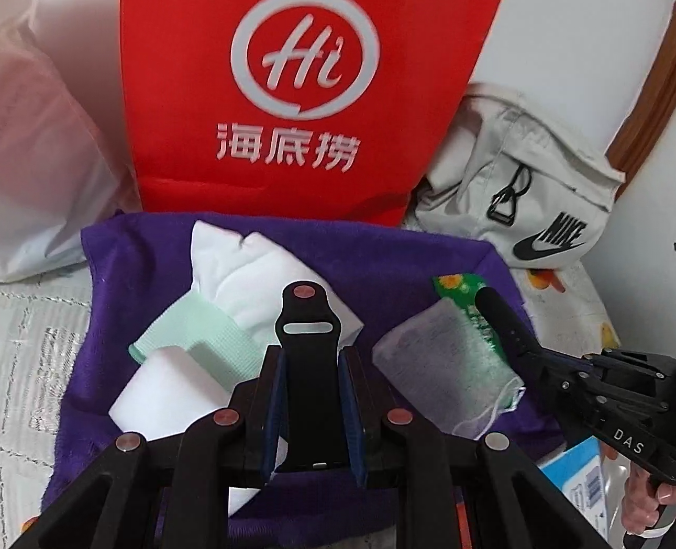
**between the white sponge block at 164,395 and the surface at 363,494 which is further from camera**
The surface at 363,494.

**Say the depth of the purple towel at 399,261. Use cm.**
27.6 centimetres.

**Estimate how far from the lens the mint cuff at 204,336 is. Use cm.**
16.8 centimetres.

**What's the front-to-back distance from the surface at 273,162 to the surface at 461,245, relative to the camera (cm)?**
8.0 centimetres.

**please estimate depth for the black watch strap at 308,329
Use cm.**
13.2 centimetres.

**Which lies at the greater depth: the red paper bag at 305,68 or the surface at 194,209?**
The surface at 194,209.

